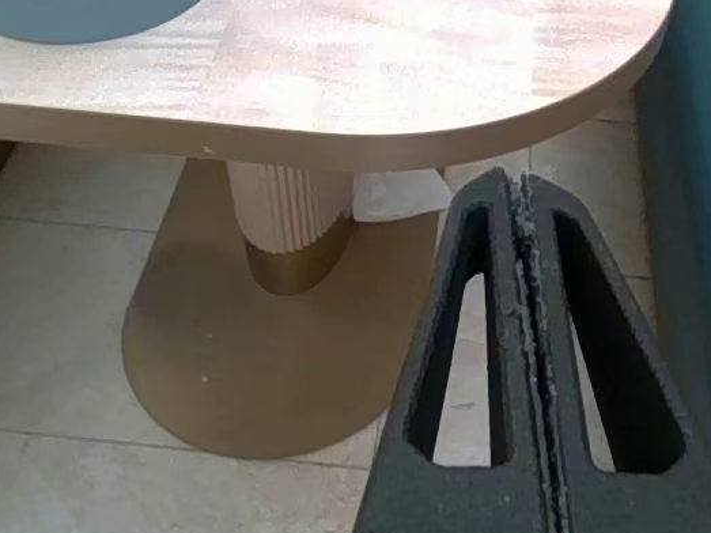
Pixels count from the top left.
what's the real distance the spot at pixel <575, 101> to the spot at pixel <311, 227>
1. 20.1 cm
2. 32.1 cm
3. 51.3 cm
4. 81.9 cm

4

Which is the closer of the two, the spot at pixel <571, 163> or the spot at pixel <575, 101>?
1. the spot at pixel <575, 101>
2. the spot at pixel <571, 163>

1

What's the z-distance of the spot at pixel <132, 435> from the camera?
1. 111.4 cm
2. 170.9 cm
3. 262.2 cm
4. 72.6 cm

1

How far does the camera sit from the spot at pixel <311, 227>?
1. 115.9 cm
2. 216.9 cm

1

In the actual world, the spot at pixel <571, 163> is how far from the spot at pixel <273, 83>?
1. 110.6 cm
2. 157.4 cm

1

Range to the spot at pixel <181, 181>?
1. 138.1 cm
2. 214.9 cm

1

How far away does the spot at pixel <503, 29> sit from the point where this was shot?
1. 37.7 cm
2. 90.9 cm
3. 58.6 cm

1

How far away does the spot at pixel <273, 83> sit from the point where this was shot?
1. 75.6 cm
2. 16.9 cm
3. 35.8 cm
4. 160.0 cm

3

